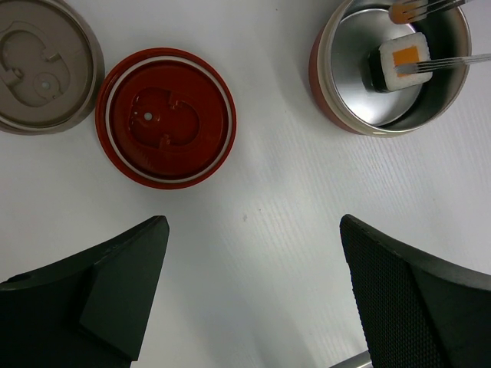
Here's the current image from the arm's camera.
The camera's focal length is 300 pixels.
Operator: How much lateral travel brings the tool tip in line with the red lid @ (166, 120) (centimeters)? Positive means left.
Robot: 7.6
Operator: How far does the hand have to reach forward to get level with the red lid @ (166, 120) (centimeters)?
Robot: 13.1
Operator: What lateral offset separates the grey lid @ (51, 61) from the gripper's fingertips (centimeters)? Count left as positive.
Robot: 16.8
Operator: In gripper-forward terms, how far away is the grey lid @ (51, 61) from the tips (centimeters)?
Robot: 15.5
